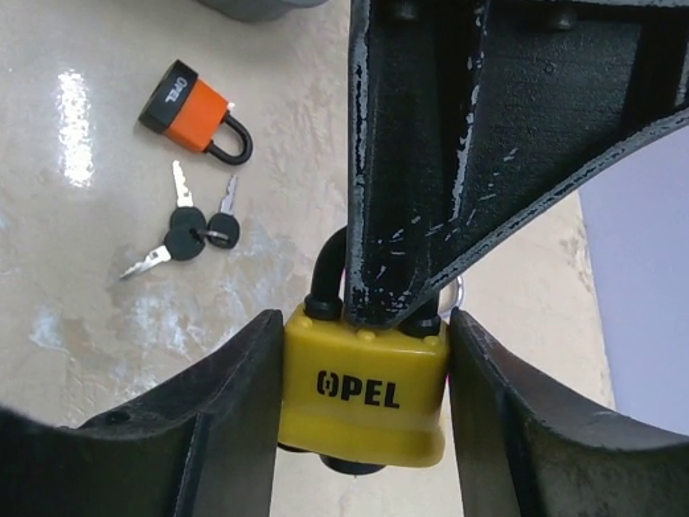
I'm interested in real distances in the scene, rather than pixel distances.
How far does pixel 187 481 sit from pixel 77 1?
0.347 metres

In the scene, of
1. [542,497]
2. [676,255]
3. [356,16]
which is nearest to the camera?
[542,497]

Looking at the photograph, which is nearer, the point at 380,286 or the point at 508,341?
the point at 380,286

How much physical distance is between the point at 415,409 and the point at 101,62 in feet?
0.985

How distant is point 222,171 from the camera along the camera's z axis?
360mm

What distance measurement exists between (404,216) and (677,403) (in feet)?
1.869

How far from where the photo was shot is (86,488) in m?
0.048

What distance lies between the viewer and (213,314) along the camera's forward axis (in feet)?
1.115

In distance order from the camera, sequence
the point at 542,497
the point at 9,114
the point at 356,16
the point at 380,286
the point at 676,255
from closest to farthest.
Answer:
the point at 542,497 < the point at 356,16 < the point at 380,286 < the point at 9,114 < the point at 676,255

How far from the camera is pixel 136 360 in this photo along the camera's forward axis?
309 mm

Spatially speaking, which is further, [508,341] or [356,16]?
[508,341]

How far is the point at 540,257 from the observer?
55.1 cm

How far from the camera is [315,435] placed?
0.138 m

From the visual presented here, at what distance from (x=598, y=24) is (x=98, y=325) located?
0.292 meters

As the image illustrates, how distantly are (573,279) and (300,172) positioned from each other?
1.179 feet

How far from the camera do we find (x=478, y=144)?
0.347 feet

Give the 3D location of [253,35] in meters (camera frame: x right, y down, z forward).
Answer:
(-0.068, -0.167, 0.391)

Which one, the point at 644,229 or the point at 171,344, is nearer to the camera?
the point at 171,344

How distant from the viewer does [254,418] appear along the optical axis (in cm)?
10.2

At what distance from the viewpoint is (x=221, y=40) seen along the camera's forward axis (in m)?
0.374

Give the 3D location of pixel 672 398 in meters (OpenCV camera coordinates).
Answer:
(0.356, 0.152, 0.542)

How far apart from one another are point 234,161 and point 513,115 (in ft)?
0.916

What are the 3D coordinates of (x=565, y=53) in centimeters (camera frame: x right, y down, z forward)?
(4.1, -3.8, 9.4)
